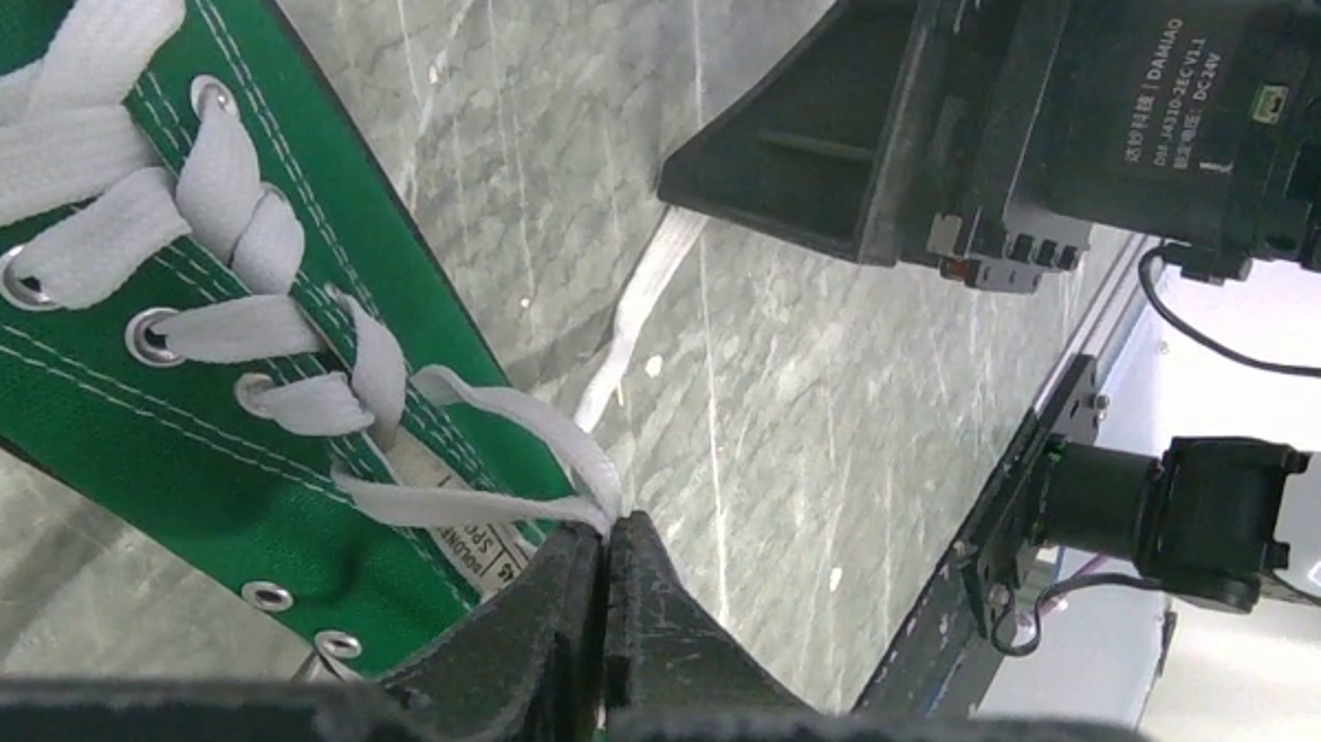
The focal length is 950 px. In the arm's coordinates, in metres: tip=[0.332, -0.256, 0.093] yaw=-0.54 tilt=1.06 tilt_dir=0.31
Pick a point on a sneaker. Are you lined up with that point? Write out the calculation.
Sneaker: at (95, 393)
Going straight down, the gripper lands at: (465, 481)
Error right in the picture ≈ -0.056 m
Error up in the picture ≈ 0.021 m
Picture right, in the arm's axes = (cos(yaw), sin(yaw)) = (cos(-0.54), sin(-0.54)) = (0.858, -0.514)
Picture up, in the arm's axes = (-sin(yaw), cos(yaw)) = (0.514, 0.858)
Move = error right × picture right + error up × picture up = -0.056 × (0.858, -0.514) + 0.021 × (0.514, 0.858) = (-0.037, 0.047) m
Target = tip + move = (0.332, -0.256) + (-0.037, 0.047) = (0.295, -0.209) m
Length of the move = √((-0.037)² + 0.047²) = 0.060 m
Lined up (within 0.02 m)? 0.060 ≥ 0.02, so no
